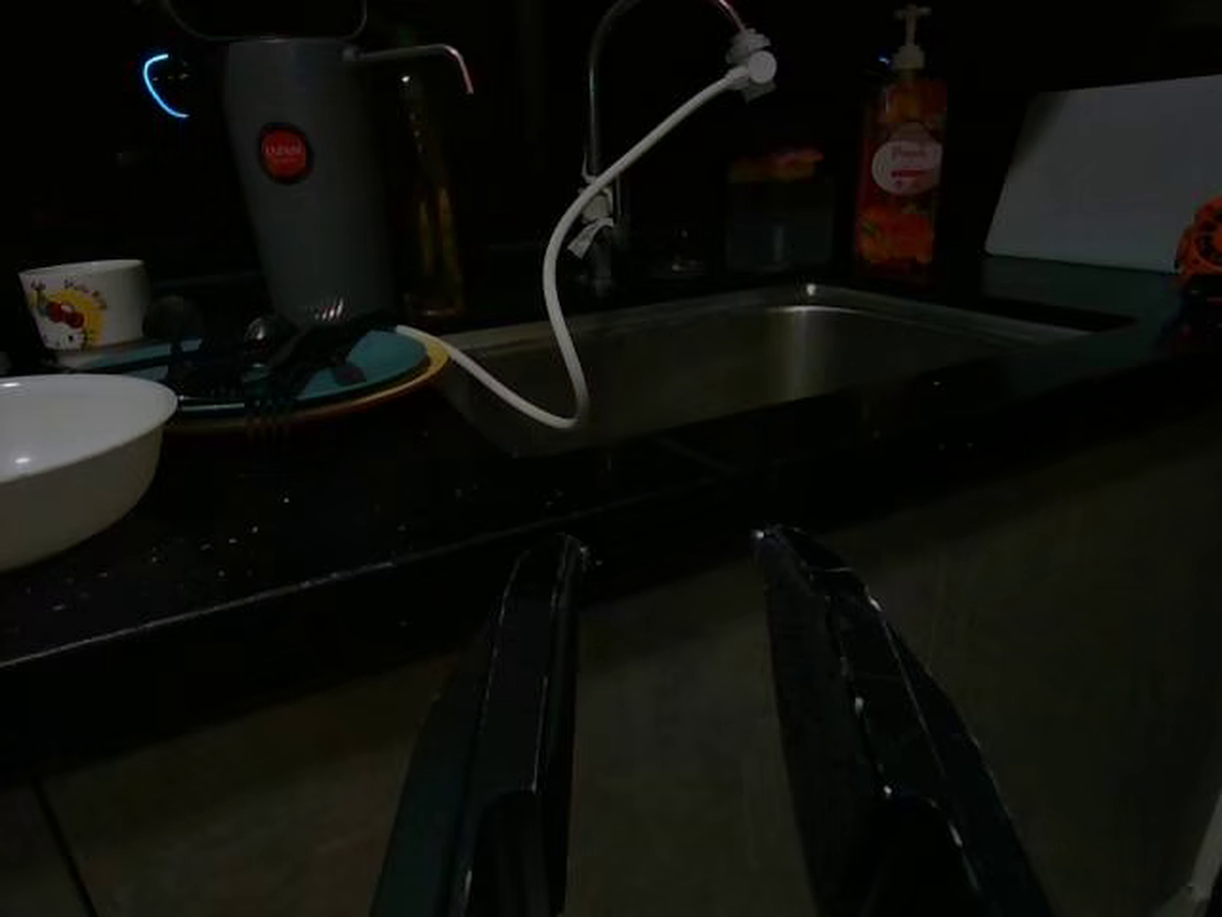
What's the actual width across the red round label at pixel (285,149)? I need it in centimetres. Digits only.
=> 4.2
From this vantage point, how far off is the red round label at pixel (285,149)? I need it in centimetres. Digits only.
=> 61.6
